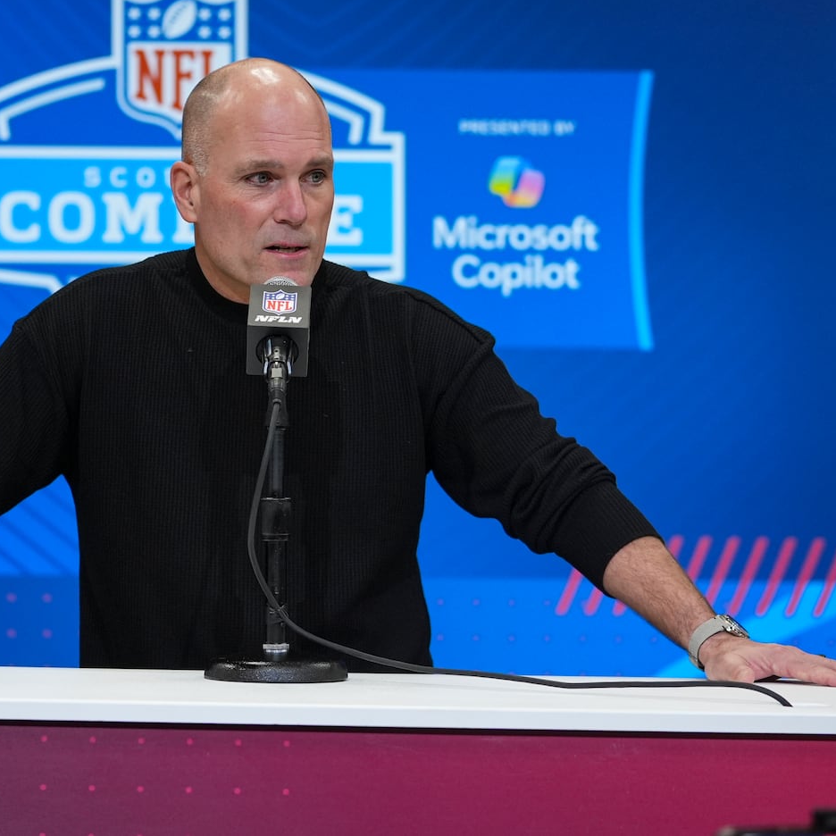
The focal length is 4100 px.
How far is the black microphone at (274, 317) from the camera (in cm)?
419.2
